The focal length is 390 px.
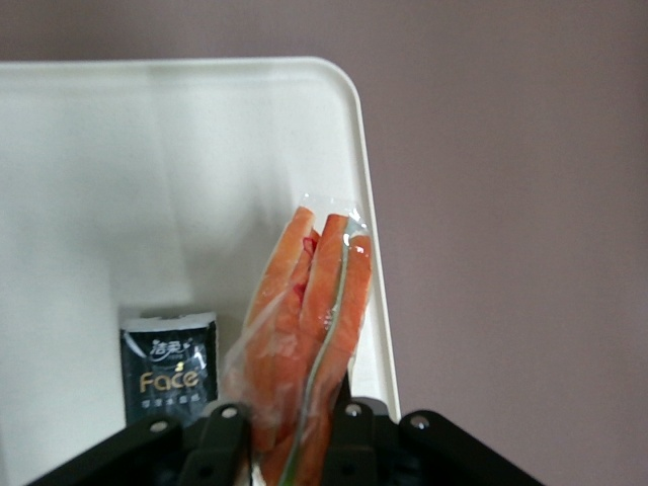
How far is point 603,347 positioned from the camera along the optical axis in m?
0.355

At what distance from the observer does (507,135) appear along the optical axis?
0.325 m

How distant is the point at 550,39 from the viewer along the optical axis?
0.336 m

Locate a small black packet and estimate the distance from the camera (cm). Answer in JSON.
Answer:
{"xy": [168, 368], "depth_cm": 22.7}

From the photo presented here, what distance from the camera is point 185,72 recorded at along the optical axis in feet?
0.838

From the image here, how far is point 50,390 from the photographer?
23.5cm

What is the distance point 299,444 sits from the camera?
0.108 metres

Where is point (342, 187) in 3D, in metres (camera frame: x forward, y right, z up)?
(0.285, 0.010, 0.041)

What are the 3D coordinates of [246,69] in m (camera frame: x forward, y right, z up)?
(0.265, -0.056, 0.119)

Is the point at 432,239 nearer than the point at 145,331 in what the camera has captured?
No

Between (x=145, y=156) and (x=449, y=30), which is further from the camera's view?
(x=449, y=30)

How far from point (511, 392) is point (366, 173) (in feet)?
0.730

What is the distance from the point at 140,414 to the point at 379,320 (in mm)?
167

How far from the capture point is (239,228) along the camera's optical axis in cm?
26.5

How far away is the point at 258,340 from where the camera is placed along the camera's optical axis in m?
0.128

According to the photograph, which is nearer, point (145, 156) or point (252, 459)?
point (252, 459)

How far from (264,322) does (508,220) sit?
26.3 centimetres

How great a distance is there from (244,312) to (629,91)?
39.8 cm
